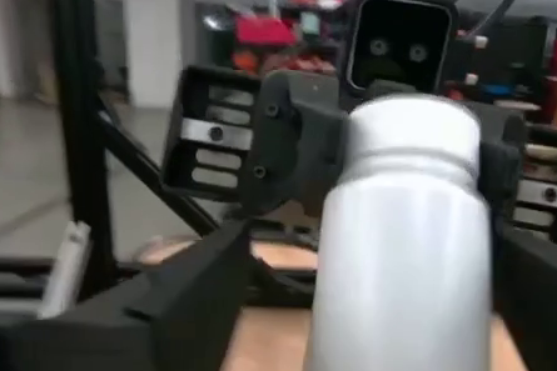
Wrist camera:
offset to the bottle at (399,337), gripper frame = Right: 4 mm, down: 2 mm, back: 35 mm.
